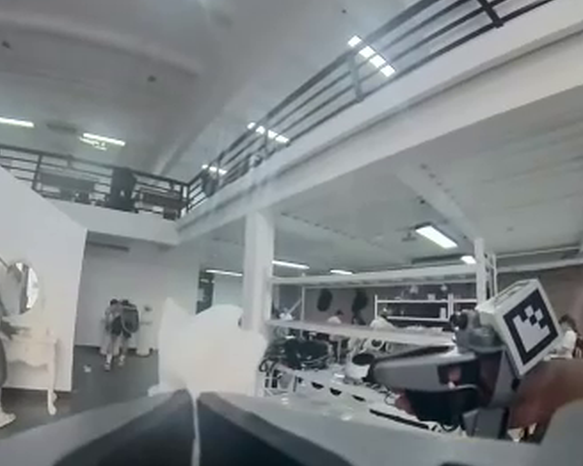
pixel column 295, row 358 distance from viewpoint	95.4 in.
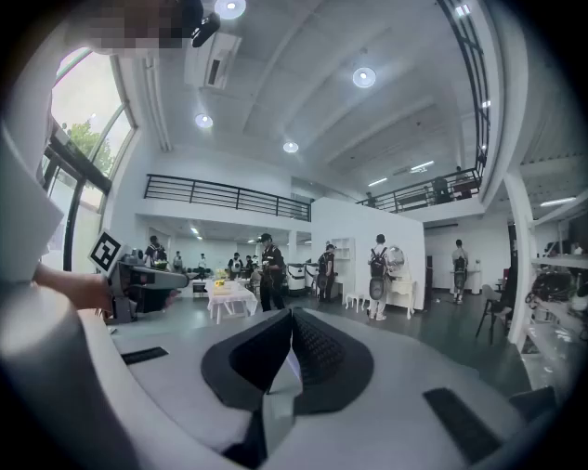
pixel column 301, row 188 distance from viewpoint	274.2 in.
